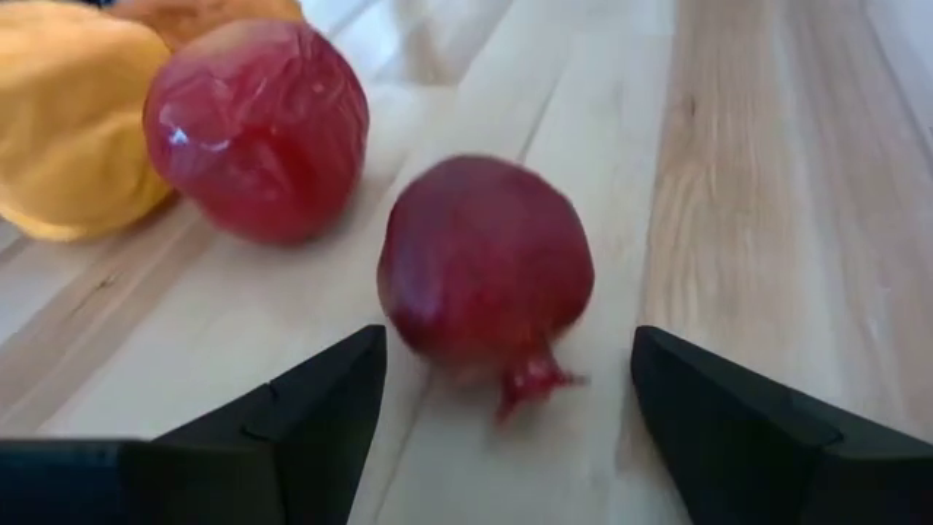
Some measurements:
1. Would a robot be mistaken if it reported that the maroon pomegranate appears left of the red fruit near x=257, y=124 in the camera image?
yes
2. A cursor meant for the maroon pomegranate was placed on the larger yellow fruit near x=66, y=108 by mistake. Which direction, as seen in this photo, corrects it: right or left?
right
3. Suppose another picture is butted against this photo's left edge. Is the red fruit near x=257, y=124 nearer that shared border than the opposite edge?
yes
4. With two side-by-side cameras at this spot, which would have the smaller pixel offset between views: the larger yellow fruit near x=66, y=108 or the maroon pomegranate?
the larger yellow fruit
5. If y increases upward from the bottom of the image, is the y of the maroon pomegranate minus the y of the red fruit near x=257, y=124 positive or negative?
negative
